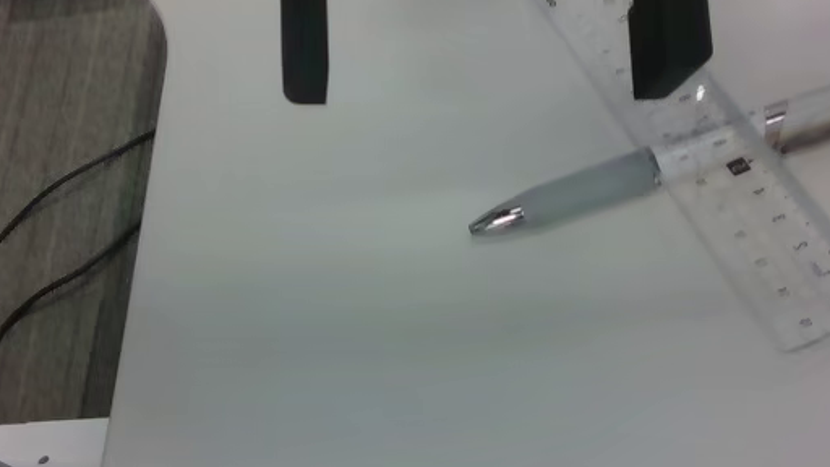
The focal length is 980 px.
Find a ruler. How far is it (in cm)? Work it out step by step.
Pixel: (803, 282)
Edges: (663, 180), (746, 115)
Span in pixels = sqrt((746 - 663)**2 + (180 - 115)**2) = 105 px
Physical span ~ 2.9 cm
Distance from the camera = focal length * physical span / span in pixels = 980 * 2.9 / 105 = 27.1 cm
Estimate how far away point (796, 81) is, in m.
0.29
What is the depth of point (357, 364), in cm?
28.1
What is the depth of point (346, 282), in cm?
29.4
